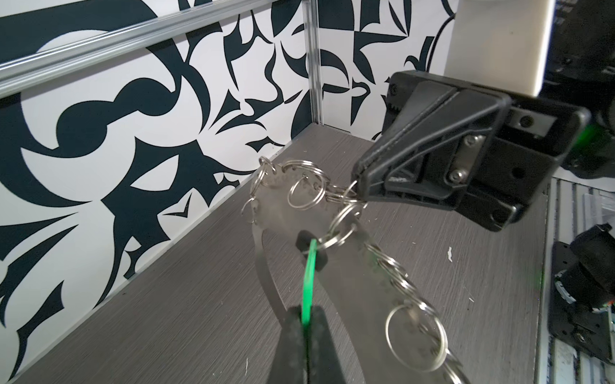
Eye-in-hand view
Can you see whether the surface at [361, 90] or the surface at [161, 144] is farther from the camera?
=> Looks like the surface at [361, 90].
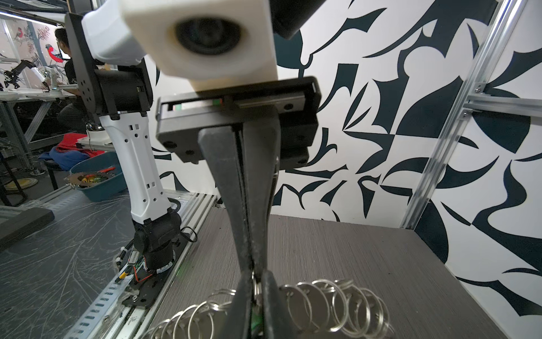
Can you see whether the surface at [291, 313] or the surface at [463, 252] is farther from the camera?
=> Looks like the surface at [463, 252].
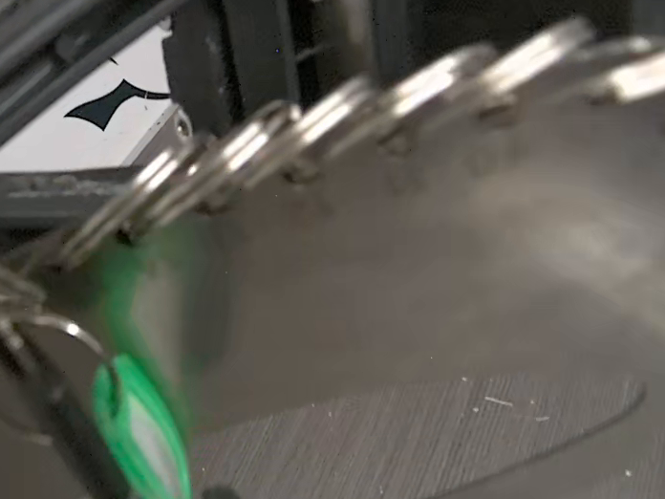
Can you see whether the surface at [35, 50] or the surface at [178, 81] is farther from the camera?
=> Looks like the surface at [178, 81].
